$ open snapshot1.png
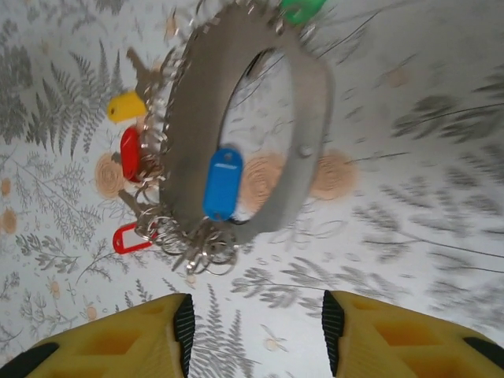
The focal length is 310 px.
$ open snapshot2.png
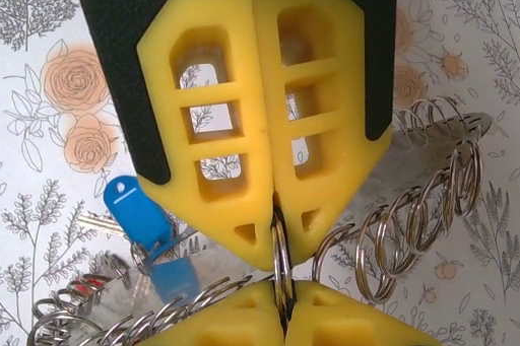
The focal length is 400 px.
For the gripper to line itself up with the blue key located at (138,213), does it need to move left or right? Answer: left
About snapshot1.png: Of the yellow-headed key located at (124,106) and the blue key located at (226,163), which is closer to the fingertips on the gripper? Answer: the blue key
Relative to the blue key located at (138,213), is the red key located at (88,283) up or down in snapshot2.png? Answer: down
